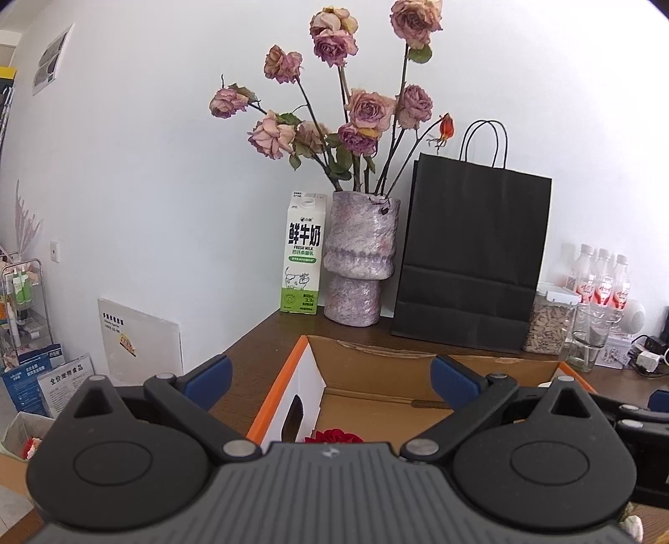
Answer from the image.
more distant: the black paper bag at (473, 255) or point (468, 390):
black paper bag at (473, 255)
the red artificial flower at (335, 436) depth value (cm):
23.6
depth of the milk carton at (302, 255) (cm):
58.8
more remote of the open cardboard box at (376, 368) and point (597, 275):
point (597, 275)
distance between the red artificial flower at (335, 436) and the milk carton at (302, 255) (cm):
39.7
